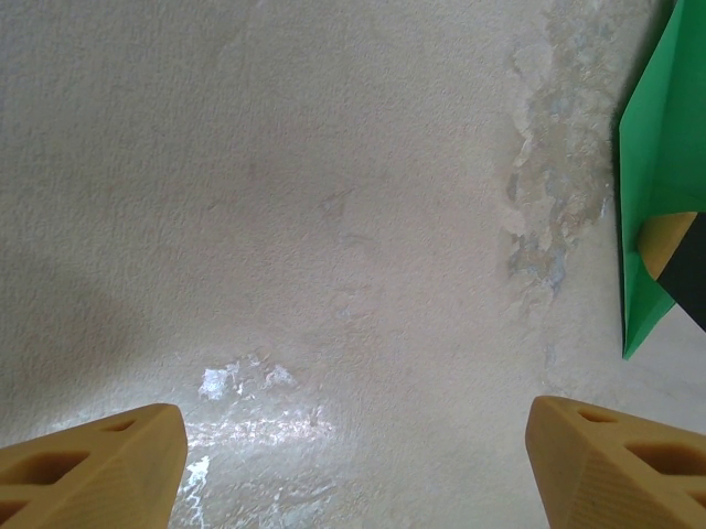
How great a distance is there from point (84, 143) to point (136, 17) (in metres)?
0.03

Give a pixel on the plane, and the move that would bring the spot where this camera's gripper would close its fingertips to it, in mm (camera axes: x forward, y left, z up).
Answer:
[662, 165], offset (126, -161, 84)

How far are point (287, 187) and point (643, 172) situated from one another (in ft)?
0.64

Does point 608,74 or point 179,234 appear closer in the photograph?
point 179,234

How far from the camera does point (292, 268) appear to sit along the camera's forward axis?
12.9 cm

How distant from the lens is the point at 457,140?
0.503ft

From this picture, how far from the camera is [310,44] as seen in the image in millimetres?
119

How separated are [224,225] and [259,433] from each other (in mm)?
66

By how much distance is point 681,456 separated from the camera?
70mm

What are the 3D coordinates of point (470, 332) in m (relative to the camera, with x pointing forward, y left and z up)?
(0.176, -0.050, -0.029)

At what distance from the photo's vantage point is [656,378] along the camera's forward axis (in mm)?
284

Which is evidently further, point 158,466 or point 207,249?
point 207,249

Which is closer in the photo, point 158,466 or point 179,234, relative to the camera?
point 158,466

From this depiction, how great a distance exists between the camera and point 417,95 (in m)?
0.14

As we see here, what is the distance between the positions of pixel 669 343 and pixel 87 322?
334mm

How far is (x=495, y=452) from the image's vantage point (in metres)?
0.20

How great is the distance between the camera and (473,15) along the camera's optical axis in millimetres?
147

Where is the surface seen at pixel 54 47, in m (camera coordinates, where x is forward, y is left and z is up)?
(0.090, 0.062, 0.045)
